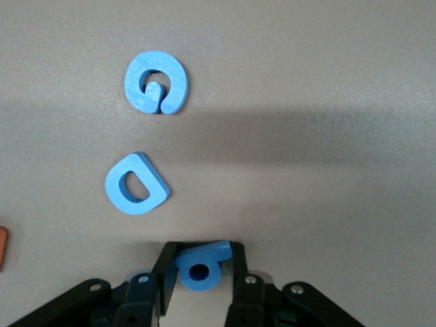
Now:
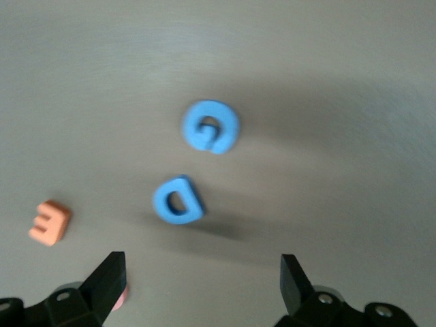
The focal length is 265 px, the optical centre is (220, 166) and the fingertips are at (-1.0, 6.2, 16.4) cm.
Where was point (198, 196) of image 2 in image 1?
[158, 173]
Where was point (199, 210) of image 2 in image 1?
[161, 190]
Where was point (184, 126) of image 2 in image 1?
[126, 87]
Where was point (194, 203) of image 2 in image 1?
[154, 183]
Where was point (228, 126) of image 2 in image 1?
[176, 81]
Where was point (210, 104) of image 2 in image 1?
[153, 55]
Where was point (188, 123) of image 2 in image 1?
[130, 82]
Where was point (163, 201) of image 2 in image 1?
[119, 187]
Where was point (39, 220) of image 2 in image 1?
out of view
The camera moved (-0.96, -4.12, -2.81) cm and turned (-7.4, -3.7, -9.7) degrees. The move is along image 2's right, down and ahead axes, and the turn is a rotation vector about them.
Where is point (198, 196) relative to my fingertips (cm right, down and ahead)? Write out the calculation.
In image 1: (158, 173)
Lens distortion: small
With the camera's turn undone = (158, 173) rotated by (7.4, 3.7, 9.7) degrees = (178, 130)
Disparity in y = 130 - 196 = -66 px
Pixels from centre = 130 - 166 = -36 px
Depth = (focal length * move down - pixels from centre * move ahead) / disparity = (265 * (-4.12) - (-36) * (-2.81)) / (-66) = (-1091.8 - 101.16) / (-66) = -1192.96 / (-66) = 18.1 cm
Right of the camera = (x - centre x) * depth / focal length = (198 - 220) * 18.1 / 265 = -1.5 cm
Down from the camera = (y - centre y) * depth / focal length = (196 - 166) * 18.1 / 265 = 2.0 cm
Offset = (right, down, depth) - fingertips = (-1.5, 2.0, 18.1) - (-1.0, 6.2, 16.4) = (-0.5, -4.2, 1.7) cm
If I closed now, would that point be between the fingertips? no
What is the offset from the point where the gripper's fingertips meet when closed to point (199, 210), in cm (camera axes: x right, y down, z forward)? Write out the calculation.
In image 1: (161, 190)
Lens distortion: small
With the camera's turn undone = (161, 190) rotated by (7.4, 3.7, 9.7) degrees = (178, 147)
Disparity in y = 147 - 210 = -63 px
Pixels from centre = 147 - 166 = -19 px
Depth = (focal length * move down - pixels from centre * move ahead) / disparity = (265 * (-4.12) - (-19) * (-2.81)) / (-63) = (-1091.8 - 53.39) / (-63) = -1145.19 / (-63) = 18.2 cm
Right of the camera = (x - centre x) * depth / focal length = (199 - 220) * 18.2 / 265 = -1.4 cm
Down from the camera = (y - centre y) * depth / focal length = (210 - 166) * 18.2 / 265 = 3.0 cm
Offset = (right, down, depth) - fingertips = (-1.4, 3.0, 18.2) - (-1.0, 6.2, 16.4) = (-0.4, -3.2, 1.8) cm
If I closed now, would that point be between the fingertips? no
